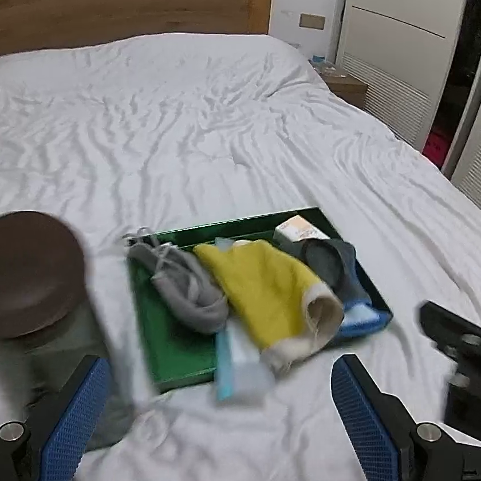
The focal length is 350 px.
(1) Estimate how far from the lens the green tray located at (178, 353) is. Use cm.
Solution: The depth is 38 centimeters.
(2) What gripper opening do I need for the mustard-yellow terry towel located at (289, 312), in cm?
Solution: Close to 9 centimeters.
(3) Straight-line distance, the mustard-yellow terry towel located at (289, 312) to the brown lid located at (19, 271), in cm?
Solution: Roughly 28 centimeters in a straight line.
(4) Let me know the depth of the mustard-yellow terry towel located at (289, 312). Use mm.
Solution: 374 millimeters from the camera.
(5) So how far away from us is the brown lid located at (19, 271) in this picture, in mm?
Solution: Somewhere near 187 millimeters.
